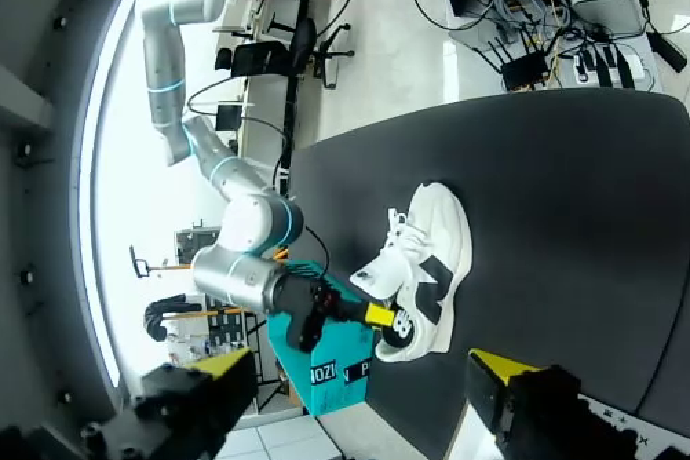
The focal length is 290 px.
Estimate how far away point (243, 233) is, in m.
0.471
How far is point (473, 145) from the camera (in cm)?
39.8
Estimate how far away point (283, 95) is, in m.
3.126
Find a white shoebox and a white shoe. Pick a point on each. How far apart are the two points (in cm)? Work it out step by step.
White shoebox: at (474, 452), depth ~ 38.3 cm
White shoe: at (424, 259), depth ~ 41.5 cm
Difference across the image ~ 35.0 cm
Depth difference = 41.5 - 38.3 = 3.2 cm
Straight-line distance = sqrt(difference across the image**2 + depth difference**2) = sqrt(35.0**2 + 3.2**2) = 35.1 cm
